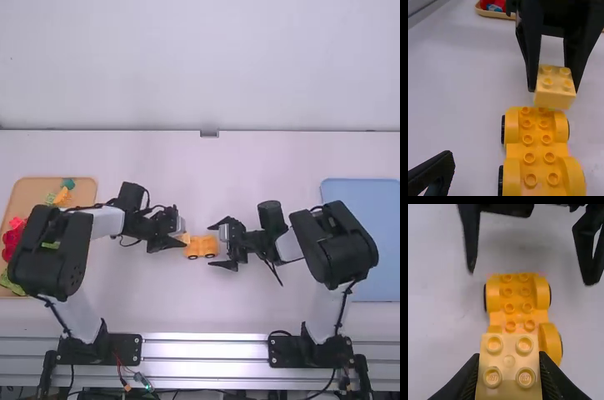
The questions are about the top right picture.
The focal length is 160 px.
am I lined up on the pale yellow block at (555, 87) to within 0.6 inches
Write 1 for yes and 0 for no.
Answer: 0
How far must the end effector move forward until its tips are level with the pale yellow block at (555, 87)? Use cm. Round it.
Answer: Approximately 5 centimetres.
